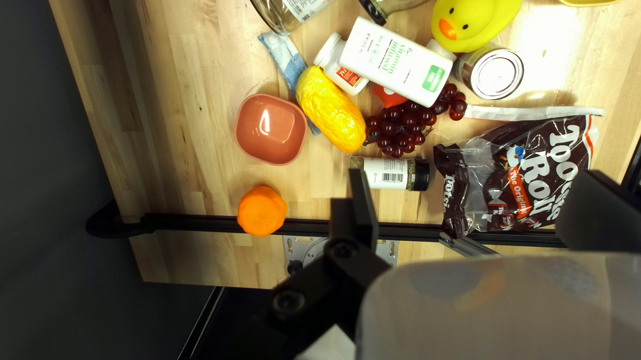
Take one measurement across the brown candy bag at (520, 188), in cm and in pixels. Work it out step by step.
Real size ≈ 14.7 cm
Edge pixels: (513, 122), (525, 229)
Size in the image = √((525 - 513)² + (229 - 122)²) = 108 px
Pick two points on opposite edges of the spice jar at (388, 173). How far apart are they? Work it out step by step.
Real size ≈ 4.1 cm
Edge pixels: (388, 188), (390, 158)
Size in the image = √((390 - 388)² + (188 - 158)²) = 30 px
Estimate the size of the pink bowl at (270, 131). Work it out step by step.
Real size ≈ 9.5 cm
Edge pixels: (236, 119), (304, 139)
Size in the image = √((304 - 236)² + (139 - 119)²) = 71 px
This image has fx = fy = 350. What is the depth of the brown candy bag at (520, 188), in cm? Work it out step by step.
Distance = focal length × real size / size in the image = 350 × 14.7 / 108 = 47.6 cm
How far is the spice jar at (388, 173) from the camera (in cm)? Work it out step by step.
Distance = focal length × real size / size in the image = 350 × 4.1 / 30 = 47.8 cm
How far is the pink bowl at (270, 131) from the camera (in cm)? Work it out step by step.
Distance = focal length × real size / size in the image = 350 × 9.5 / 71 = 46.8 cm
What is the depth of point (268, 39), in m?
0.440
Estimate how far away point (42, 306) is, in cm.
50.1
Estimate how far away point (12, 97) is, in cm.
45.1
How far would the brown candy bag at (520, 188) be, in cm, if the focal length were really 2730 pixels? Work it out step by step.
Distance = focal length × real size / size in the image = 2730 × 14.7 / 108 = 371.6 cm
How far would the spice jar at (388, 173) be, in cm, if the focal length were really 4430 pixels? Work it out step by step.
Distance = focal length × real size / size in the image = 4430 × 4.1 / 30 = 605.4 cm
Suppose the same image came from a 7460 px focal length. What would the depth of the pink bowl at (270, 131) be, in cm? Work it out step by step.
Distance = focal length × real size / size in the image = 7460 × 9.5 / 71 = 998.2 cm
